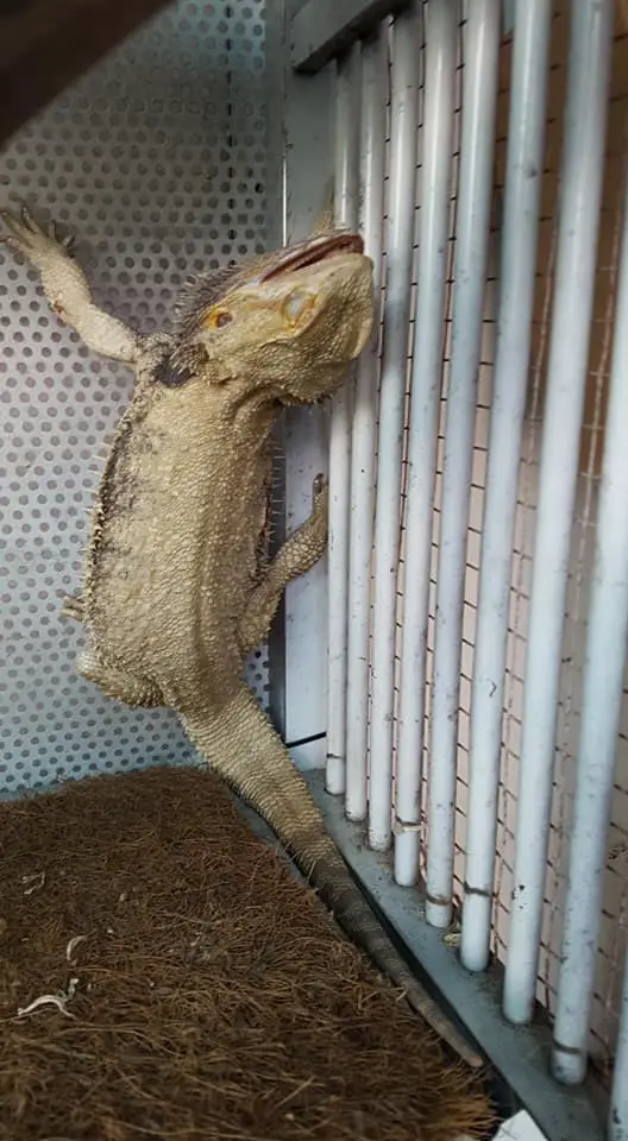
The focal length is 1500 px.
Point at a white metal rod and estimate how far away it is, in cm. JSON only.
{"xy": [363, 416], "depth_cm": 75.4}
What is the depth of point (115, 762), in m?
0.873
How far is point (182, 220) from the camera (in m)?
0.799
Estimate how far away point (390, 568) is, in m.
0.742
